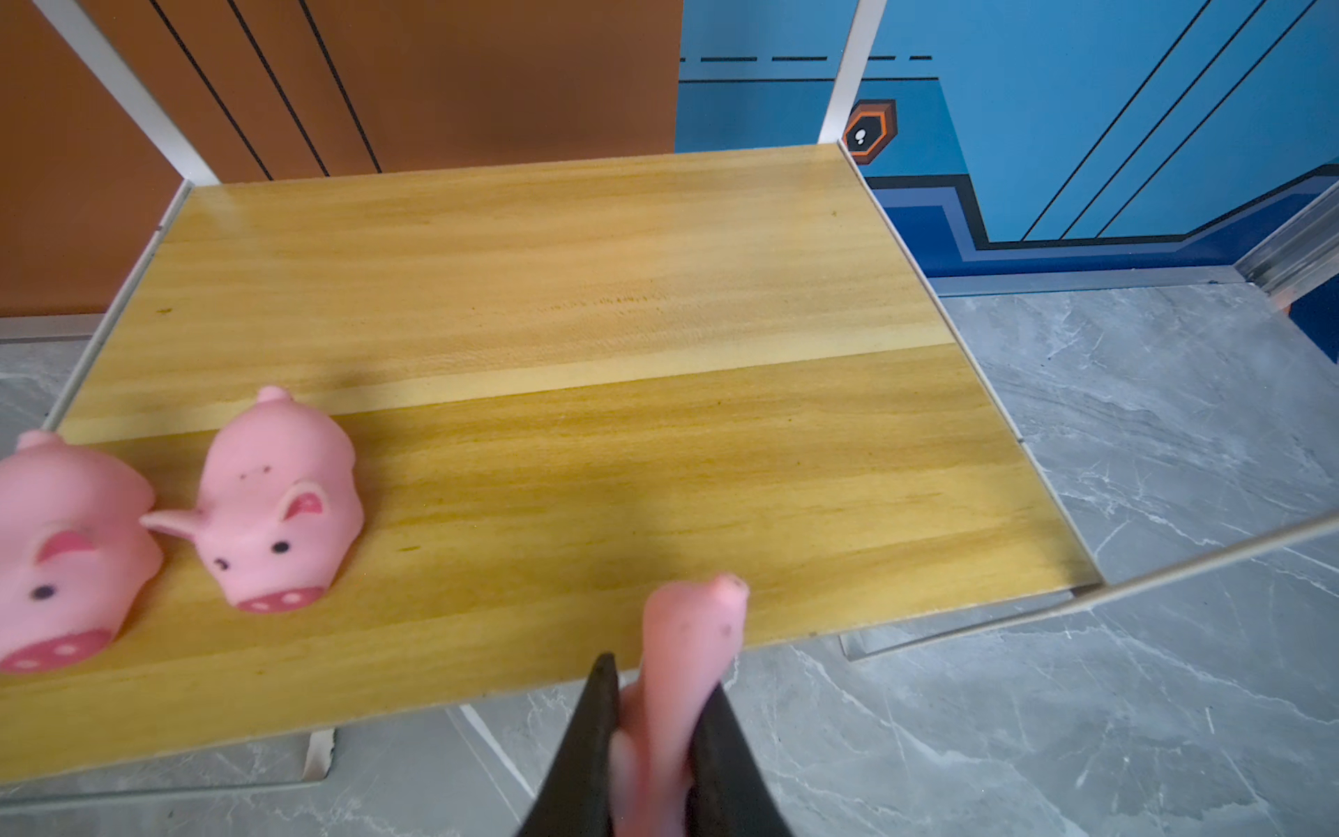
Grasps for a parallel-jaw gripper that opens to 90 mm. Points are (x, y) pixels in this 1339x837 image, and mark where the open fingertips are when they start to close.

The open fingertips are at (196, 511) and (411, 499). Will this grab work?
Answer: Yes

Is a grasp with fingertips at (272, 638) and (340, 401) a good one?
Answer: Yes

